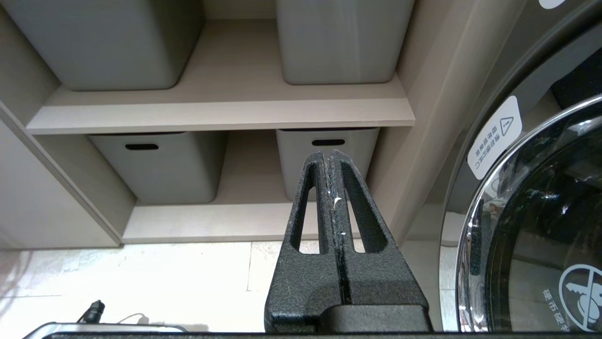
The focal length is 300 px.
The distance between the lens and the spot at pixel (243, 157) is 1041 millimeters.
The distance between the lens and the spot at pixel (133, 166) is 776 millimeters.
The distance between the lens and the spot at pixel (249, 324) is 741 millimeters.
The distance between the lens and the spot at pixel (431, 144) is 537 millimeters.
